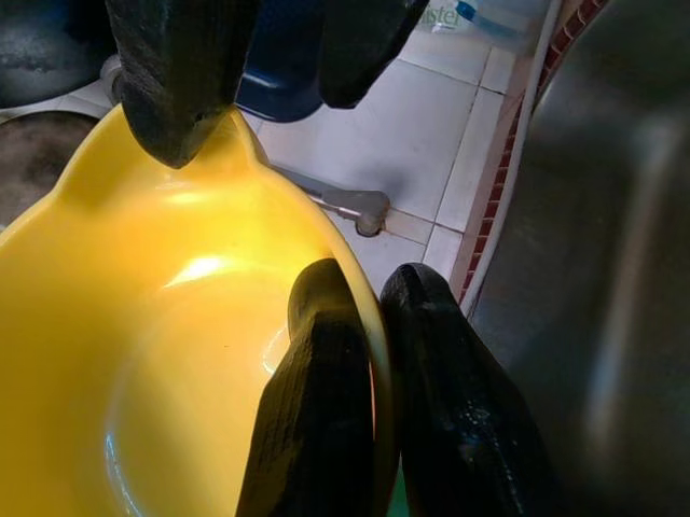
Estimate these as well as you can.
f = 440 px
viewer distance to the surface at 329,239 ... 84 millimeters
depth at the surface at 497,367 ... 66 millimeters
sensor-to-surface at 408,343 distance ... 70 millimeters
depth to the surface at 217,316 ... 140 millimeters
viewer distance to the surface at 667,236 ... 401 millimeters
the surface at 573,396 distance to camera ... 397 millimeters
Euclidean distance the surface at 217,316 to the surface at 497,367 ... 99 millimeters
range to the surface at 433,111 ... 571 millimeters
